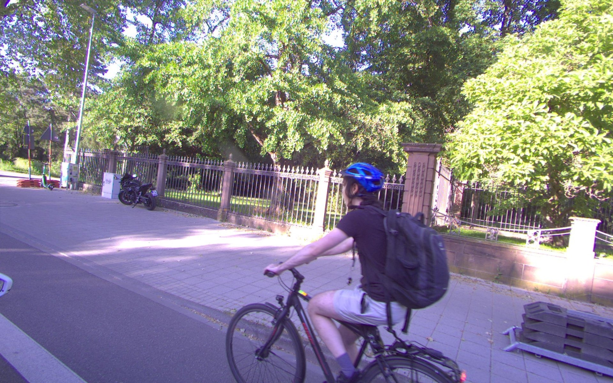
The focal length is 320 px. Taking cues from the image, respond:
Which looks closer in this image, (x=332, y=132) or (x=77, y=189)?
(x=332, y=132)

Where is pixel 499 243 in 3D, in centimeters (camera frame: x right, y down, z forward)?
(485, 105, 798)

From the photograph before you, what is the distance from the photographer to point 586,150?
5.35 meters

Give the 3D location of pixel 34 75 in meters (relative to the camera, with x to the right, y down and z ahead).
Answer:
(-16.51, -7.27, 19.04)

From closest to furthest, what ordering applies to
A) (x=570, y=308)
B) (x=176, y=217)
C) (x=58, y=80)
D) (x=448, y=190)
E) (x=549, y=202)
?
1. (x=570, y=308)
2. (x=549, y=202)
3. (x=176, y=217)
4. (x=448, y=190)
5. (x=58, y=80)

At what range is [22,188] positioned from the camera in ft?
48.0

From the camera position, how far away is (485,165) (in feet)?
19.4

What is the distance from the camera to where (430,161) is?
7.23m

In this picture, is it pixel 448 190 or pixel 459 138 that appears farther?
pixel 448 190

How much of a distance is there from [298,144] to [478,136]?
4.80 m

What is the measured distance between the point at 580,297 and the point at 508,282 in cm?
113

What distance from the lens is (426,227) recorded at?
1.66 meters

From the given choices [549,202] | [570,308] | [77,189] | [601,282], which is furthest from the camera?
[77,189]

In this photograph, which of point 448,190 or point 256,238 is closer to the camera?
point 256,238

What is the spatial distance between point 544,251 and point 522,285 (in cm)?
140

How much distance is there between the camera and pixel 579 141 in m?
5.14

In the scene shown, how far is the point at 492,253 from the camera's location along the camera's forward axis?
21.7 feet

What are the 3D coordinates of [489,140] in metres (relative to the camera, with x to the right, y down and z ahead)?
(3.21, -1.02, 5.57)

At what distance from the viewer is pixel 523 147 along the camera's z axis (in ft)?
16.6

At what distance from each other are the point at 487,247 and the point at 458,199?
803 cm

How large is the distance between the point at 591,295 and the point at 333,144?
1038 cm

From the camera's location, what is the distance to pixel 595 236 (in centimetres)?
579

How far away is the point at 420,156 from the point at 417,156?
0.05 meters
